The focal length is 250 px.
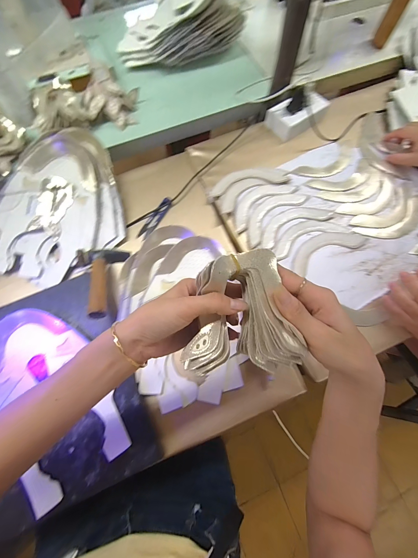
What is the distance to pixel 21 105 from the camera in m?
0.512

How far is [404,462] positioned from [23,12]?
173.2 cm

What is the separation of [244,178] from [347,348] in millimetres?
395

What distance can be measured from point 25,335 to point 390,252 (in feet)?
2.082

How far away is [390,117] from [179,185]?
499 millimetres

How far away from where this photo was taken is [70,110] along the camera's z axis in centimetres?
49.3

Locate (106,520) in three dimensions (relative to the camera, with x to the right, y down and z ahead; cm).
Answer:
(-15.0, 35.5, 36.4)

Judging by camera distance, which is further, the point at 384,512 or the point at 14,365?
the point at 384,512

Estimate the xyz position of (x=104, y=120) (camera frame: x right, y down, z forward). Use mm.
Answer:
(-231, -350, 546)

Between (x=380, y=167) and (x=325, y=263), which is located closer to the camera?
(x=325, y=263)

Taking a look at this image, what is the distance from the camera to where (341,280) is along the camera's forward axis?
0.436 meters

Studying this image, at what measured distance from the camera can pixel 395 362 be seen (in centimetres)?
92.0

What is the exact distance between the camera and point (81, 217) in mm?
461

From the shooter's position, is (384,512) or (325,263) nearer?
(325,263)

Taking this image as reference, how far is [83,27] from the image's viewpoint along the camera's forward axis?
0.684m

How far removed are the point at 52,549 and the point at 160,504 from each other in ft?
0.533

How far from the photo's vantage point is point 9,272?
1.472ft

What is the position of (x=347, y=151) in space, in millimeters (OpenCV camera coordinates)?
(299, -275, 535)

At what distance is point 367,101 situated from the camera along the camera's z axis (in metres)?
0.586

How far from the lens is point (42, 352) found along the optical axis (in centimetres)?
38.1

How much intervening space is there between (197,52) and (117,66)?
19.9 centimetres

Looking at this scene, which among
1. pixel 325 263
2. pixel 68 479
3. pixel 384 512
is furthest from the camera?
pixel 384 512

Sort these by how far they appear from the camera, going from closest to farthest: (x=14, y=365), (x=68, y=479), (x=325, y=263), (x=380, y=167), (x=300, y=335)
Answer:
(x=300, y=335), (x=68, y=479), (x=14, y=365), (x=325, y=263), (x=380, y=167)
